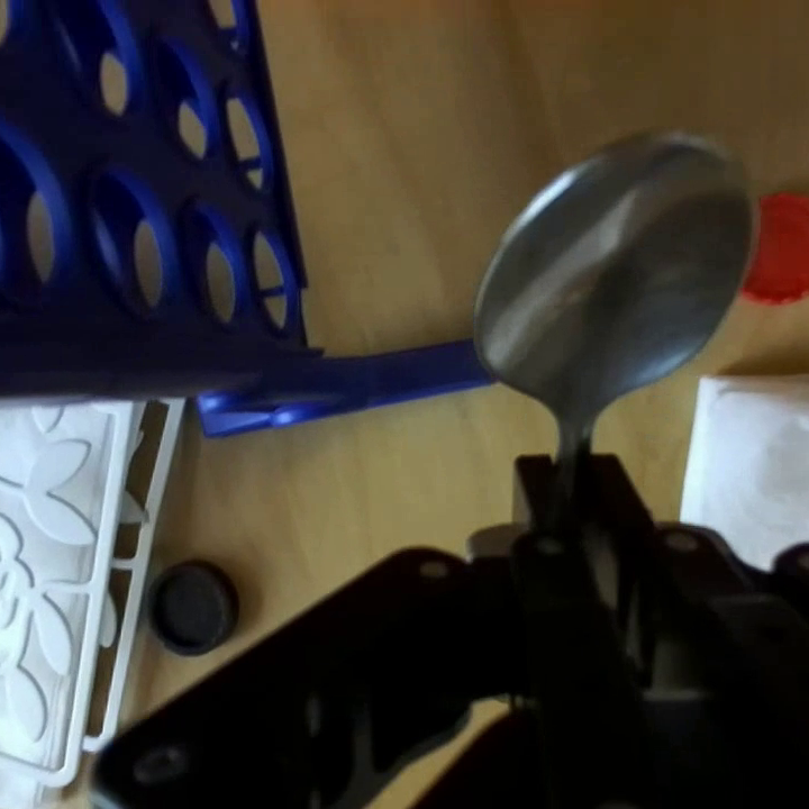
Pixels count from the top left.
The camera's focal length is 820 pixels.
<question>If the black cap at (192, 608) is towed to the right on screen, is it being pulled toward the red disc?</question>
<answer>yes</answer>
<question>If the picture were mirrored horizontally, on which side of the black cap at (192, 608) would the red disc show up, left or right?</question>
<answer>left</answer>
